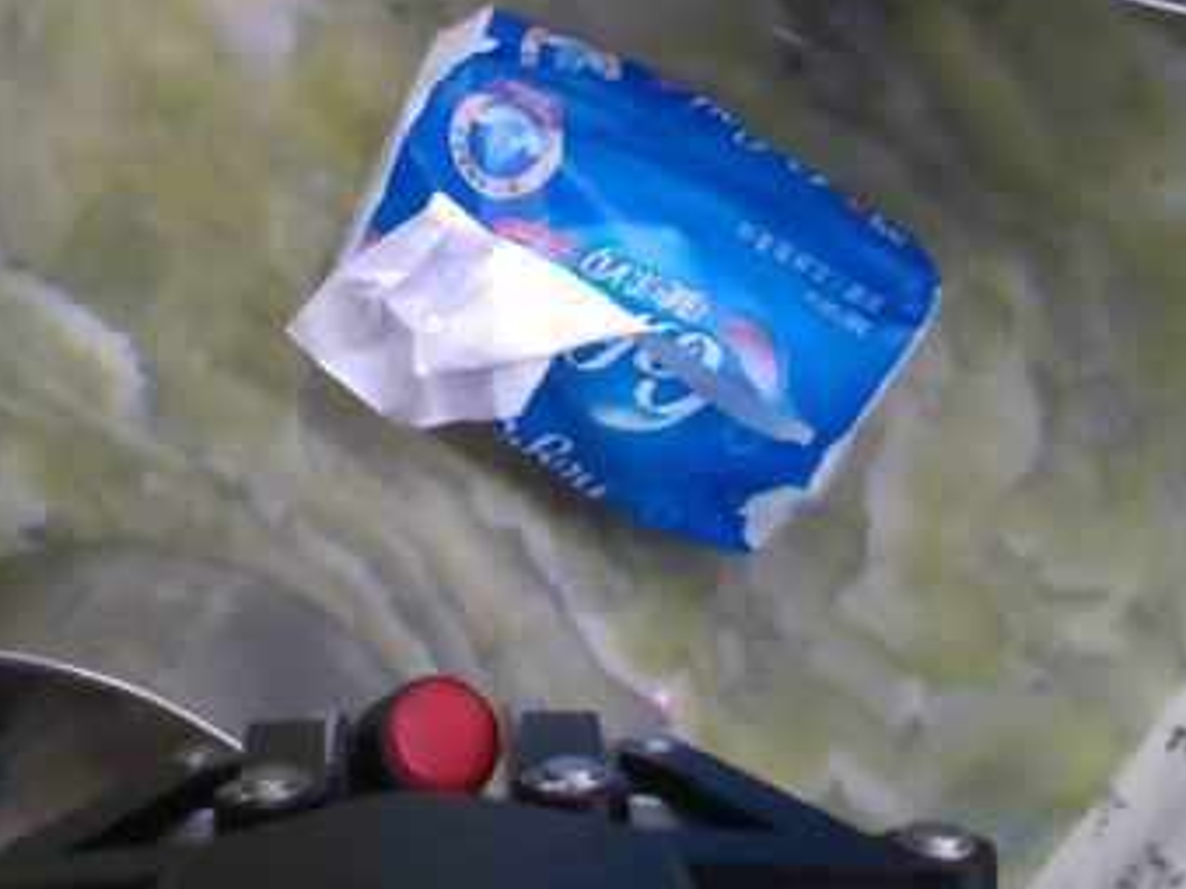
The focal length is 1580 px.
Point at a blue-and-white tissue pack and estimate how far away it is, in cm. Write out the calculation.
Pixel: (613, 288)
Edge pixels: (380, 172), (861, 416)
Apparent size = √((861 − 380)² + (416 − 172)²) = 539 px
Physical size ≈ 14.0 cm
Depth = focal length × physical size / apparent size = 1580 × 14.0 / 539 = 41.0 cm
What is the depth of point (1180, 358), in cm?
43.2
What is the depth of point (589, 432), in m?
0.425
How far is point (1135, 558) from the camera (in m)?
0.447
